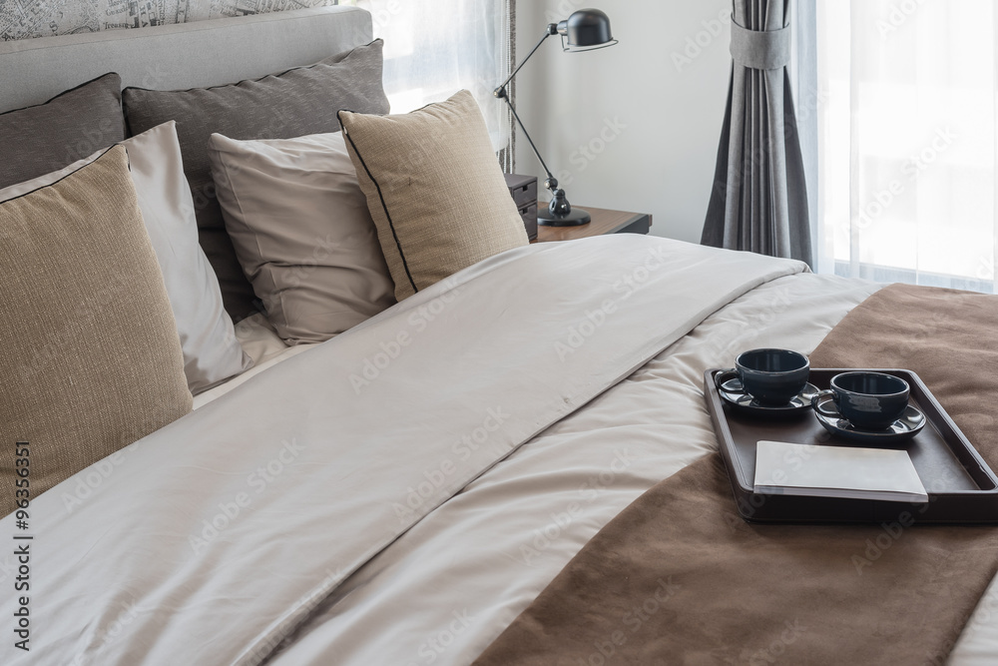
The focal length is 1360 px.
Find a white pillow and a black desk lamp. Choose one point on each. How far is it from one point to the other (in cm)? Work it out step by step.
White pillow: at (301, 232), depth ≈ 266.0 cm
Black desk lamp: at (573, 41), depth ≈ 359.5 cm
Offset across the image ≈ 82.0 cm
Depth offset = 359.5 - 266.0 = 93.5 cm
Distance = √(offset across the image² + depth offset²) = √(82.0² + 93.5²) = 124.4 cm
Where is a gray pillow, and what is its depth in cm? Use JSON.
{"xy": [254, 120], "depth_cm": 276.8}
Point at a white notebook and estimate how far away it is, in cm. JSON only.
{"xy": [836, 471], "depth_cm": 201.4}
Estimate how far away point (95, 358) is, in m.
2.097
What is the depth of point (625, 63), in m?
4.287
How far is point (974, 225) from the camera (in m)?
3.779
